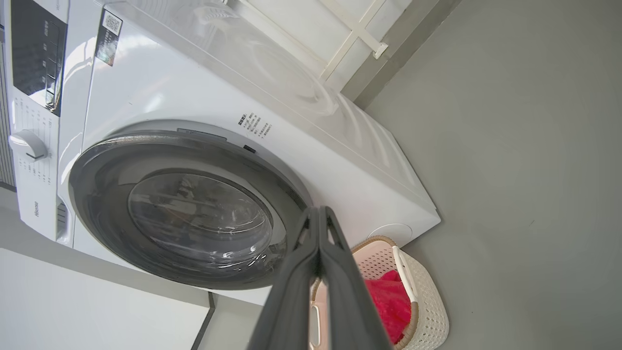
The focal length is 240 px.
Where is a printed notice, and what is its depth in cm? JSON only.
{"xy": [258, 127], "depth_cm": 36.6}
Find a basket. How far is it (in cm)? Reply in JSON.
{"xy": [379, 255], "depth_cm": 52.3}
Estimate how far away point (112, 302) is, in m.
1.467
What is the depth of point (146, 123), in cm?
35.8
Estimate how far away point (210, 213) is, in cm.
51.7
